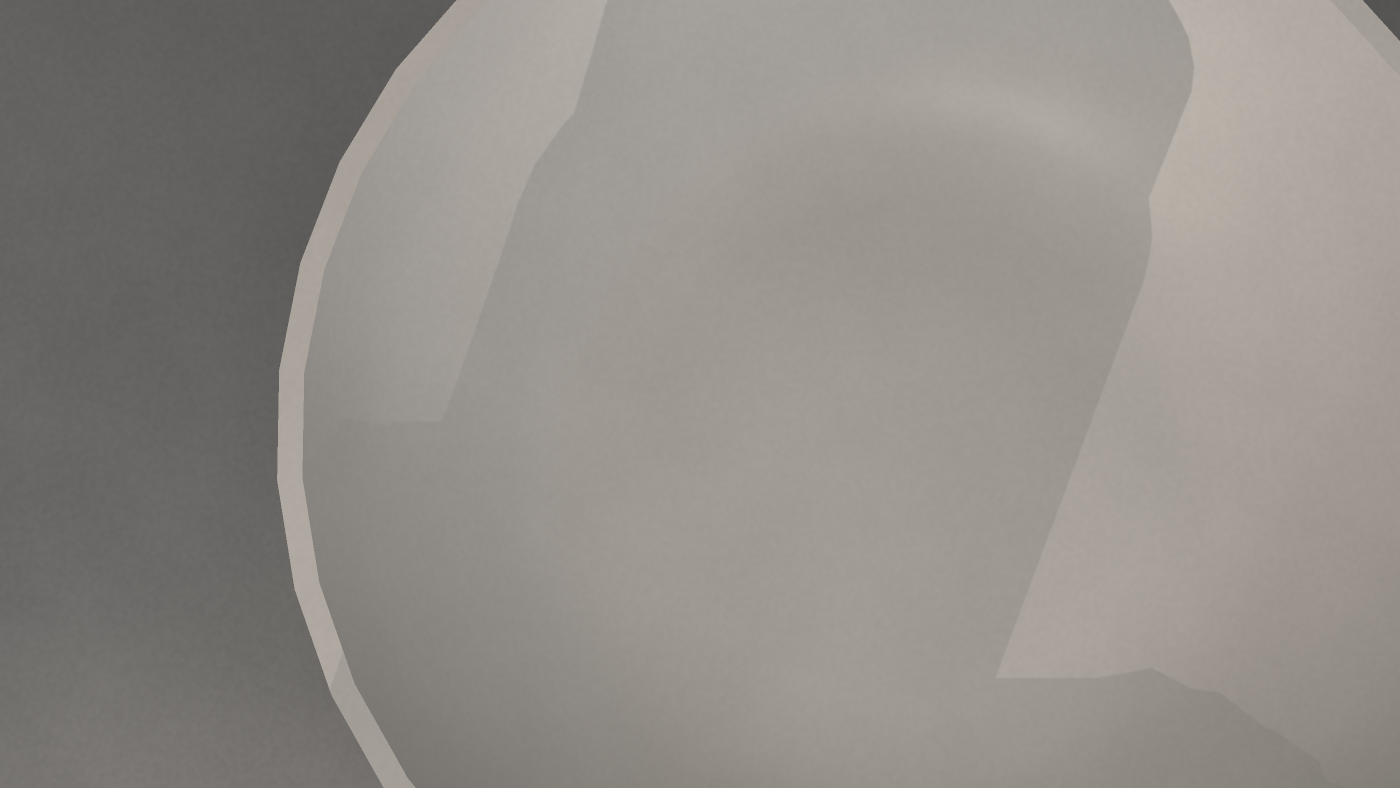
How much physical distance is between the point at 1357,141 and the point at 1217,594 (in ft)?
0.19

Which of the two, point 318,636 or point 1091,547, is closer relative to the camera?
point 318,636

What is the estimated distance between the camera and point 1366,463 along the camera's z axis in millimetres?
411

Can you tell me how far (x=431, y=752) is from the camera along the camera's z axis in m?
0.39

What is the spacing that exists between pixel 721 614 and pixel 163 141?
9.5 cm

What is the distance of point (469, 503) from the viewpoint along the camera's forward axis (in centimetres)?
41.2

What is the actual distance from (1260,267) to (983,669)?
6.2 centimetres

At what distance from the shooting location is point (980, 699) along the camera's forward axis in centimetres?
41.5

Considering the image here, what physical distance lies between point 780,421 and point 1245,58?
0.241 ft

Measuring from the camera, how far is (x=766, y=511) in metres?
0.42

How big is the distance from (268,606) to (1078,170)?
117mm

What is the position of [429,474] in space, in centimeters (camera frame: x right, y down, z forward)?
(-3.3, 1.0, 40.9)

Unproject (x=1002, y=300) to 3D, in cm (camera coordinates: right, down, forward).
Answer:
(3.8, -1.2, 42.3)

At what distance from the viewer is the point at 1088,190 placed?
425 mm

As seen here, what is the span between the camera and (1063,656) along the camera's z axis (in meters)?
0.42

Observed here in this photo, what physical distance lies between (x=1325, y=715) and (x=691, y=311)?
0.09m

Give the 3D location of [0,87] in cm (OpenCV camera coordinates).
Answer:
(-9.1, -4.0, 43.2)

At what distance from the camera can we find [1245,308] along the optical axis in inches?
16.55

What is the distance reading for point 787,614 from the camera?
41.7 cm

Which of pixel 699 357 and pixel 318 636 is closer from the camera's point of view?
pixel 318 636
